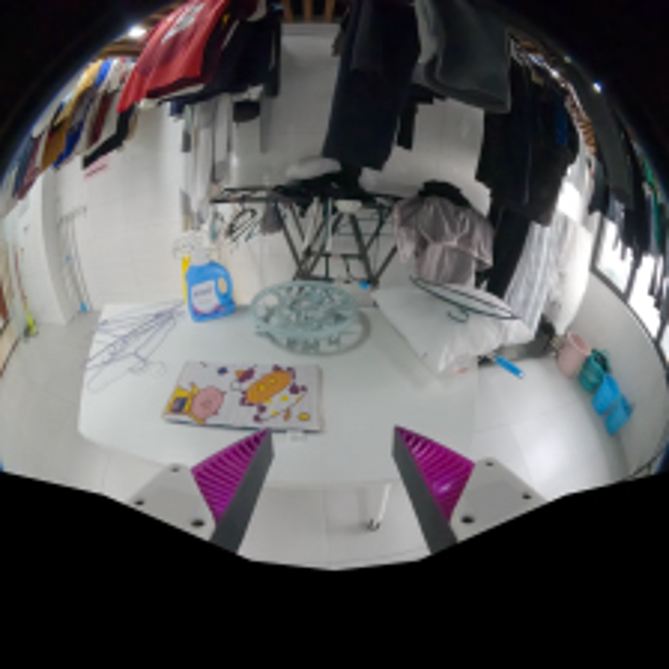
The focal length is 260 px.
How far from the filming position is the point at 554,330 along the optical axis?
201.5cm

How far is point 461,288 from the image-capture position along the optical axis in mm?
813

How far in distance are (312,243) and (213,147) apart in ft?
3.39

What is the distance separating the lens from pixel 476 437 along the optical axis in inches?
54.83

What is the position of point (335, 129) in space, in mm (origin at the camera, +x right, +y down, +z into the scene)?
(2, -387, 384)

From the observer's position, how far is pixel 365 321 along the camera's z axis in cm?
85.8

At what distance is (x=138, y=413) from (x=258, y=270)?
1646mm

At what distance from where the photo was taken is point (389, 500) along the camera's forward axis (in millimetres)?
1061

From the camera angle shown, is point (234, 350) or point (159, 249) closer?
point (234, 350)

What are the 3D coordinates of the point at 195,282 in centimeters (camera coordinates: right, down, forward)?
(-41.8, -15.4, 69.5)

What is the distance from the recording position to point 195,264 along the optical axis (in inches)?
26.56

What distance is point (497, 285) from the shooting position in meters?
1.43

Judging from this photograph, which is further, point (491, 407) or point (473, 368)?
point (491, 407)

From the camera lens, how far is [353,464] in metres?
0.44

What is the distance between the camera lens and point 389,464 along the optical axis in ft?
1.46

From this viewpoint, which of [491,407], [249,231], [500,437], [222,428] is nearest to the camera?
[222,428]

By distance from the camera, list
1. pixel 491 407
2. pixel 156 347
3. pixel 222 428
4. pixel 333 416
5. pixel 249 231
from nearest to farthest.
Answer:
pixel 222 428
pixel 333 416
pixel 156 347
pixel 249 231
pixel 491 407

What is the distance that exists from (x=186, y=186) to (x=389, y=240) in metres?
1.46

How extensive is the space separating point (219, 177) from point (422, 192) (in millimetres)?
1084

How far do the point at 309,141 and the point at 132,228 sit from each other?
5.075ft

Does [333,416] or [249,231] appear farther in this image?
[249,231]

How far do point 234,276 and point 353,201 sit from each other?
1.21 m

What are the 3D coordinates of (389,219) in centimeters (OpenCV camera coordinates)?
(29.3, -61.0, 128.8)
